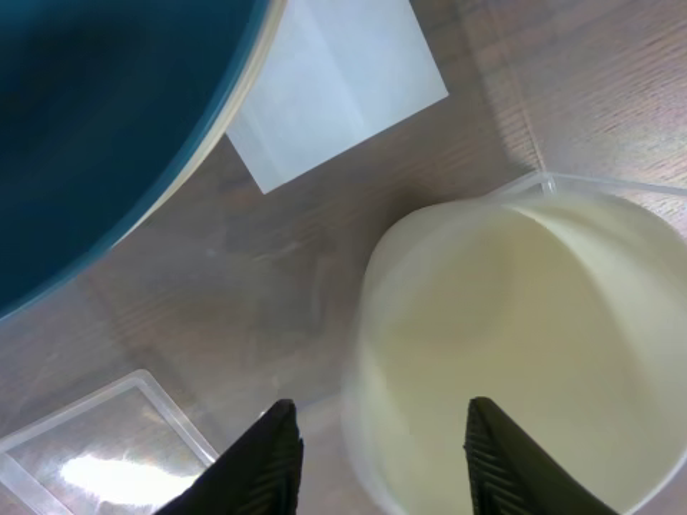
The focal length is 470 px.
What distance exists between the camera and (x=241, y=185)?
16.7 cm

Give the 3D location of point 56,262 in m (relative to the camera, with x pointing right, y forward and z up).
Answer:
(-0.052, 0.090, -0.001)

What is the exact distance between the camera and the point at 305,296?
0.184m

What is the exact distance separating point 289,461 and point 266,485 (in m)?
0.016

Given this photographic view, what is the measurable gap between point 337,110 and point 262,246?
0.056 m

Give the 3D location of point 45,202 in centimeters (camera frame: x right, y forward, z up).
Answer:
(-6.1, 10.2, 1.1)

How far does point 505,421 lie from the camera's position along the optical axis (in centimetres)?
7.8

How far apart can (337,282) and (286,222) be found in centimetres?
3.0

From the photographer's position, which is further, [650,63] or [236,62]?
[650,63]

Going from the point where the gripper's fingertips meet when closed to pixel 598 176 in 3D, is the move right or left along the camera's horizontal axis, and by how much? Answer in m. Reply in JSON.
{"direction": "right", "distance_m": 0.093}

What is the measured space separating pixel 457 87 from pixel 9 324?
0.599 feet

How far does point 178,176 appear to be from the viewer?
8.9 cm

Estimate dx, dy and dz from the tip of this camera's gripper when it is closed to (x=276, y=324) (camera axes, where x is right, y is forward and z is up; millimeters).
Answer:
(-34, 92, 8)

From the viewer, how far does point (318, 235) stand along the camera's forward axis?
0.575ft

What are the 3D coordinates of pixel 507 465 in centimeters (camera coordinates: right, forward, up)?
(2.4, 6.5, -3.0)

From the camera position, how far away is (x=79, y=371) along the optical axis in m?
0.188

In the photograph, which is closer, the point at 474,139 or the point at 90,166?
the point at 90,166

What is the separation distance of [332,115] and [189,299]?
0.087 meters

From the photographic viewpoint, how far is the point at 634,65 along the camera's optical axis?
6.33 inches

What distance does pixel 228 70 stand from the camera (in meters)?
0.086

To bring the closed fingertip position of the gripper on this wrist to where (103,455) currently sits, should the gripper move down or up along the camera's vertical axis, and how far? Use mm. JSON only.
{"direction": "down", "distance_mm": 49}

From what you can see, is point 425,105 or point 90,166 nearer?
point 90,166

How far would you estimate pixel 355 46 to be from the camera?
0.153 meters

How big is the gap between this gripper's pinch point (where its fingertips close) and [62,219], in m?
0.076

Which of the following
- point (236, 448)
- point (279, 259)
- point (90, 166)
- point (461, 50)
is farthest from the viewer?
point (279, 259)

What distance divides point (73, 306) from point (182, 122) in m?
0.121

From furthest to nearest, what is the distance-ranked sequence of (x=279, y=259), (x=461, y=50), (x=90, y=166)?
(x=279, y=259) → (x=461, y=50) → (x=90, y=166)
